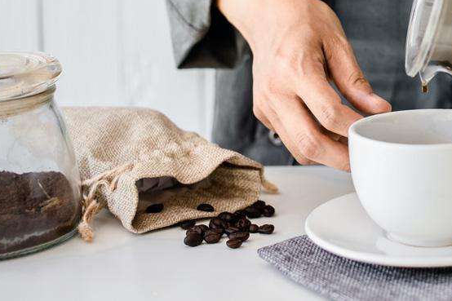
| closer to viewer the white cup at (430, 172) vs the burlap sack at (153, 170) | the white cup |
